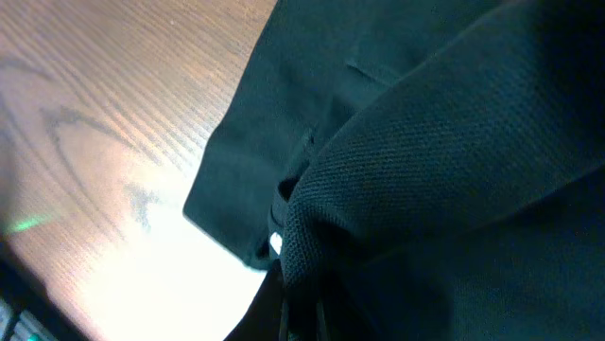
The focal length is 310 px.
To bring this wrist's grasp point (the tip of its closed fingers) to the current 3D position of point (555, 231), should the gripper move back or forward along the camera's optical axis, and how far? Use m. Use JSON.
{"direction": "forward", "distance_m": 0.049}

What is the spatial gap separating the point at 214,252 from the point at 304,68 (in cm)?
15.1

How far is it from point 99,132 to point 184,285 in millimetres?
144

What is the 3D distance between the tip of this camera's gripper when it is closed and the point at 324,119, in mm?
112

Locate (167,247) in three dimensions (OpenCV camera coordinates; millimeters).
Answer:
(-107, 64, 248)

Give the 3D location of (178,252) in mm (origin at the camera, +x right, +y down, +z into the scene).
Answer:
(-98, 67, 246)

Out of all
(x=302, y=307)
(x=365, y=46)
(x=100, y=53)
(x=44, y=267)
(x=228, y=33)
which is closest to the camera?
(x=302, y=307)

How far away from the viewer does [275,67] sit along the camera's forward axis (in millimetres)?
193

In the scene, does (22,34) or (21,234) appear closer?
(22,34)

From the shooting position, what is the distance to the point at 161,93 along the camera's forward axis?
0.747ft

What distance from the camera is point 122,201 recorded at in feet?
0.838

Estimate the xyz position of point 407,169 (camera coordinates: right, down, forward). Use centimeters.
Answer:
(3.3, 0.0, 9.2)

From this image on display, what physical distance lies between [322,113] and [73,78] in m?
0.215

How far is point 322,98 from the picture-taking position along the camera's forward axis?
18.7 centimetres

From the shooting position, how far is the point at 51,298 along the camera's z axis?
30.4cm

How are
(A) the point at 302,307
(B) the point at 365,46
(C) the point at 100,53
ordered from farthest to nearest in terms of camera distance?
1. (C) the point at 100,53
2. (B) the point at 365,46
3. (A) the point at 302,307

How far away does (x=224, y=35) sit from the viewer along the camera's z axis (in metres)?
0.206

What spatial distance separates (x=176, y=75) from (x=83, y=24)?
0.095 meters

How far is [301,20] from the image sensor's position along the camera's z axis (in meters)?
0.183

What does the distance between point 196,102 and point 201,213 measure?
3.18 inches

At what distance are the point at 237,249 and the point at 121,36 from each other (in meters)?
0.183

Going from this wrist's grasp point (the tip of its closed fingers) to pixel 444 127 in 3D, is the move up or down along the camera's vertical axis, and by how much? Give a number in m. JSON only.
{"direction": "up", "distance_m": 0.048}

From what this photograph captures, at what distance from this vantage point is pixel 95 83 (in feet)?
0.804

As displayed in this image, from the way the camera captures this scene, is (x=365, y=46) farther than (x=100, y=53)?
No

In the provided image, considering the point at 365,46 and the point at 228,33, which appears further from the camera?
the point at 228,33

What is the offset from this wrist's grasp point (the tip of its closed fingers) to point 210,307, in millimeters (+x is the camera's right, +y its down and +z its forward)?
(-72, 76, 150)

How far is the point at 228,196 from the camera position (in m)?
0.214
